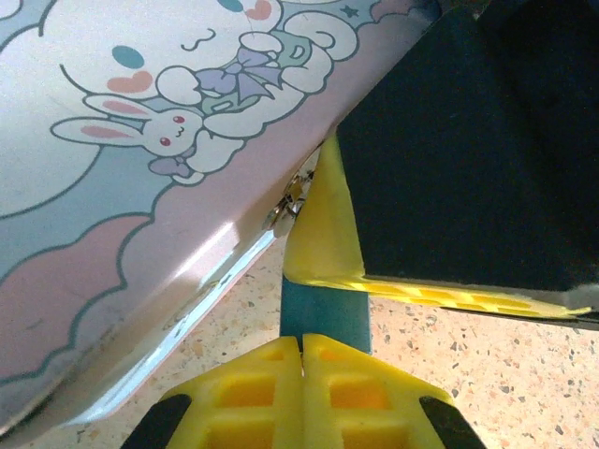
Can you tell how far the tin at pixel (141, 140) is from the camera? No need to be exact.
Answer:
about 7 cm
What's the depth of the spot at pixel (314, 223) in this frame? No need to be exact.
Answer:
about 9 cm
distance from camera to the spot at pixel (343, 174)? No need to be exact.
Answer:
about 8 cm
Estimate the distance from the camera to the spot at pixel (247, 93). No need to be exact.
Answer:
about 8 cm
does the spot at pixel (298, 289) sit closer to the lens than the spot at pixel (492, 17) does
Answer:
no
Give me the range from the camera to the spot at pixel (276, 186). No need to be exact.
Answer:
about 8 cm
